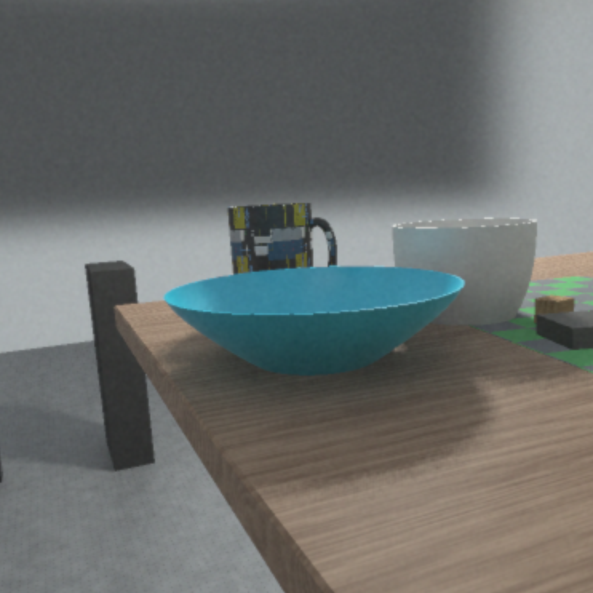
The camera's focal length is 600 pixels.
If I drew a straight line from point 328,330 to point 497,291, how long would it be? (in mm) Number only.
236
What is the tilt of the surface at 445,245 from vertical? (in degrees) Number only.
1
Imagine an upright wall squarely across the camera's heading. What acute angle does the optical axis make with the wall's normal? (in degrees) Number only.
10
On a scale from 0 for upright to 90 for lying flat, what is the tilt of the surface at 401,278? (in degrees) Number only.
38
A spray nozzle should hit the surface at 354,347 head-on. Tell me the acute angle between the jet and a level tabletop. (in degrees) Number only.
50
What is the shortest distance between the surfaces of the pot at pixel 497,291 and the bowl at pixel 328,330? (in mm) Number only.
20
